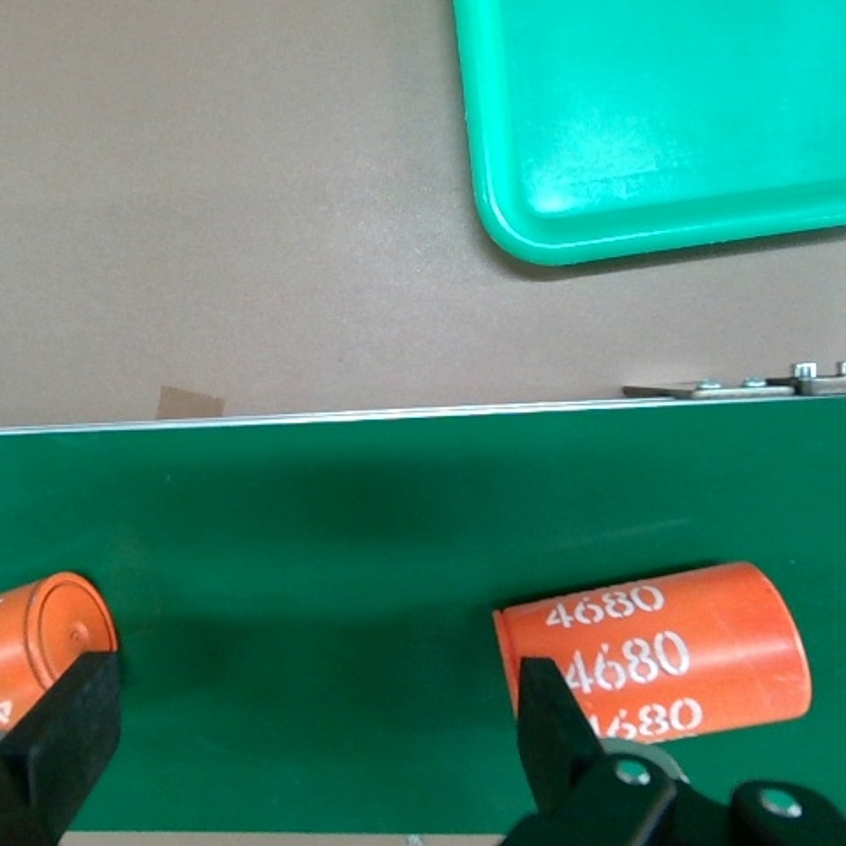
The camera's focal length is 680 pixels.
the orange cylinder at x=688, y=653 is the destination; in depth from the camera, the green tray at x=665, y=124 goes closer
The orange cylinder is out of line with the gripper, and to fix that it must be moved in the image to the left.
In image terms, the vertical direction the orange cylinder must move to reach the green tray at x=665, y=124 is up.
